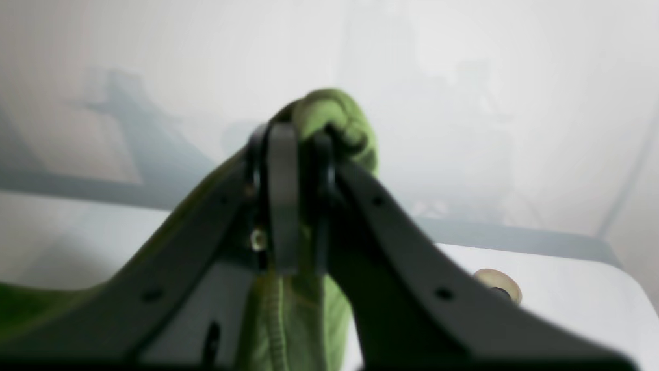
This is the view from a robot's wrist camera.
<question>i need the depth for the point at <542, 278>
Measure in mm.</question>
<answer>600 mm</answer>
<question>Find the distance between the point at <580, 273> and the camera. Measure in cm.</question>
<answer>61.3 cm</answer>
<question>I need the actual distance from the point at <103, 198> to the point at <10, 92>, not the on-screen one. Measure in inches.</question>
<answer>10.2 in</answer>
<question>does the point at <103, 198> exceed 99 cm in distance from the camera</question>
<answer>no</answer>
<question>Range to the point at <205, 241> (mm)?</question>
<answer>70 mm</answer>
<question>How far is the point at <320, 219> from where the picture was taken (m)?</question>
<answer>0.096 m</answer>
